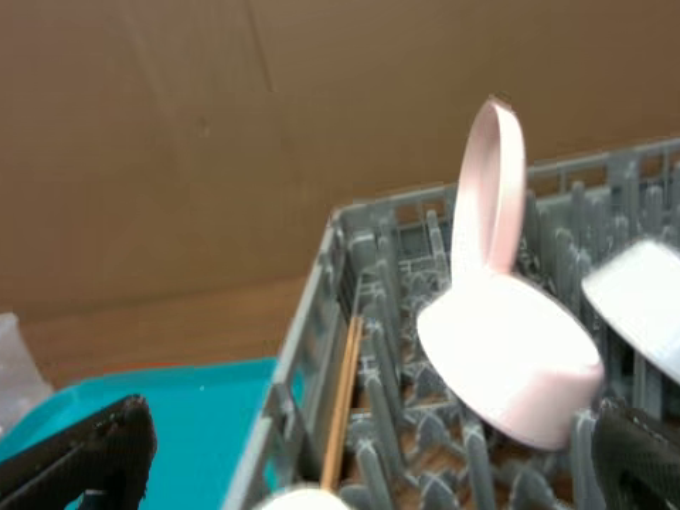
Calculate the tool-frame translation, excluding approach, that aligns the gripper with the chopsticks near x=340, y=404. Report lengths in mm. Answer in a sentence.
It's 25 mm to the left and 185 mm down in the gripper's frame.
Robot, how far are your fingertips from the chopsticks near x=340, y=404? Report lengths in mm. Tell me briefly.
278 mm away.
